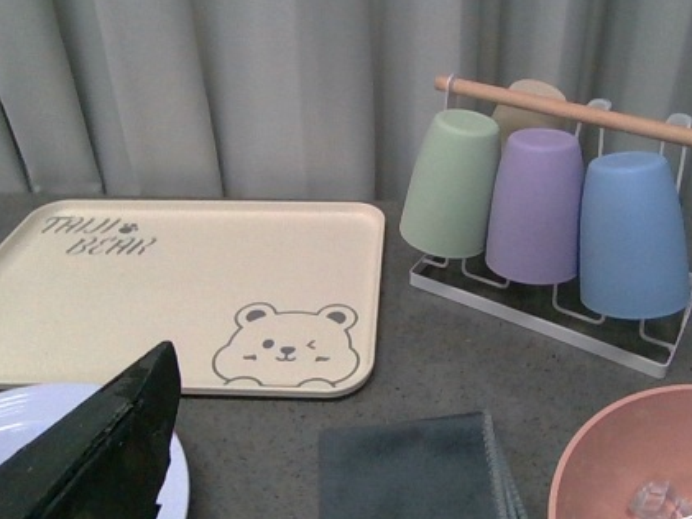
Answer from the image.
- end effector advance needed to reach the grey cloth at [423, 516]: 170 mm
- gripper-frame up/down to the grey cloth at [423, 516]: down by 284 mm
